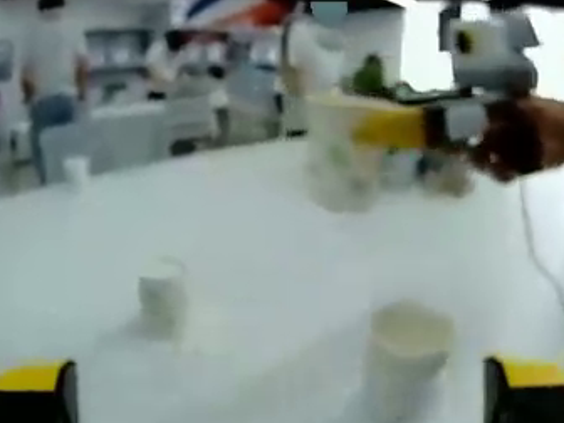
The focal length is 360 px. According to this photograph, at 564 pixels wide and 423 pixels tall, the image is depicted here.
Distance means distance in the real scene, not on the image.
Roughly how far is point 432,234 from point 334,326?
1.152ft

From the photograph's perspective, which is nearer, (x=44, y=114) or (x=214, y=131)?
(x=44, y=114)

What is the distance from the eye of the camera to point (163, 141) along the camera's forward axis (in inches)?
47.09

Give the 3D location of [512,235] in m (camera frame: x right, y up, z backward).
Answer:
(0.500, -0.052, -0.657)

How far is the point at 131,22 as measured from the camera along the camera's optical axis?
14.141 ft

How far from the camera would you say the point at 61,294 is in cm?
44.6

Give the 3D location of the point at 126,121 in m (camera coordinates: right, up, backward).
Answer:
(-0.523, 0.304, -1.101)

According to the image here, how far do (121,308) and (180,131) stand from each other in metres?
2.678

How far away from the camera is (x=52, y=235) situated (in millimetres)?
619

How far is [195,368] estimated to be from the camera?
348mm

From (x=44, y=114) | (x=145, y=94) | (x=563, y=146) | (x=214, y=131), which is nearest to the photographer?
(x=563, y=146)

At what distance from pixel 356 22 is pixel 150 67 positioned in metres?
4.530

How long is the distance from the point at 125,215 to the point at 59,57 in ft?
6.123

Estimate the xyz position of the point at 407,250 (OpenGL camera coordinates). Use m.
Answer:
(0.221, -0.069, -0.603)

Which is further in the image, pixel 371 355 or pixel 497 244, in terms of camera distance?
pixel 497 244

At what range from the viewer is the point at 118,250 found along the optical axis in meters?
0.581

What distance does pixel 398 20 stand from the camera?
5.659m

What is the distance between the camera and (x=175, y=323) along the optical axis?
1.276 ft

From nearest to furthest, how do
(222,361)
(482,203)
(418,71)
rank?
1. (222,361)
2. (482,203)
3. (418,71)

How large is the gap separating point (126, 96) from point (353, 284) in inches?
197.11

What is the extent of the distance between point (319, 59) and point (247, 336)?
1.492 meters

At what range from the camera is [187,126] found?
2.940 metres
